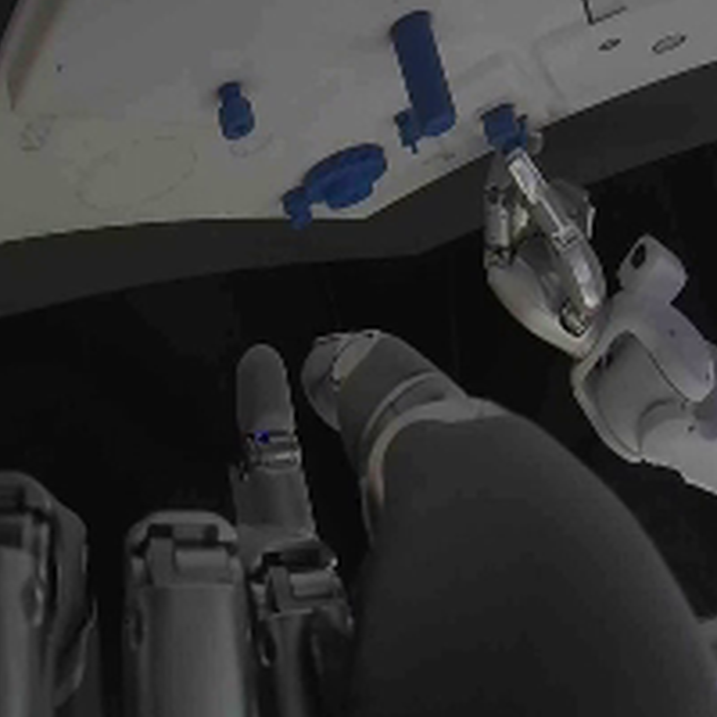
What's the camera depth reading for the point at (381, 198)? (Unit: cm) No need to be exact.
46
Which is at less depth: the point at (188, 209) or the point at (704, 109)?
point at (188, 209)
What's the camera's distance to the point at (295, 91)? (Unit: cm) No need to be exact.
20
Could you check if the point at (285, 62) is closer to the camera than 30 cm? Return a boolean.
true
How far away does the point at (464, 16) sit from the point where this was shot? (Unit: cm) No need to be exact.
19
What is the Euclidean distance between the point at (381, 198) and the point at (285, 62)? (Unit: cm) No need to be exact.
29
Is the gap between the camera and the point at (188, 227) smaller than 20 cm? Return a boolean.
false
